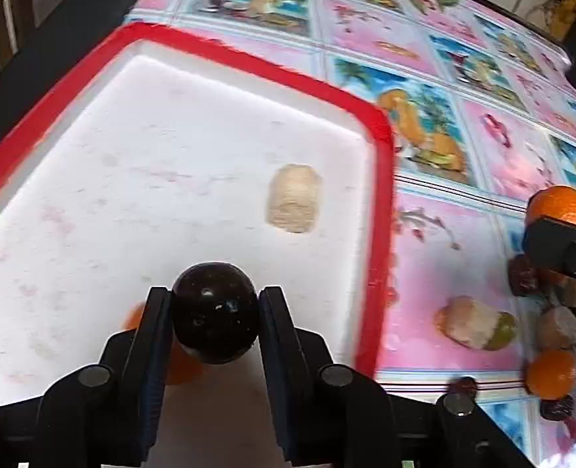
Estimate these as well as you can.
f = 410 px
How far back from the lens is point (229, 42) in mm? 327
what's the real distance point (349, 51) to point (118, 257)
In mm, please. 305
how far away is point (234, 6) from point (256, 58)
In mm, please. 150
how far is it point (107, 432) to point (345, 31)
In mm, please. 426
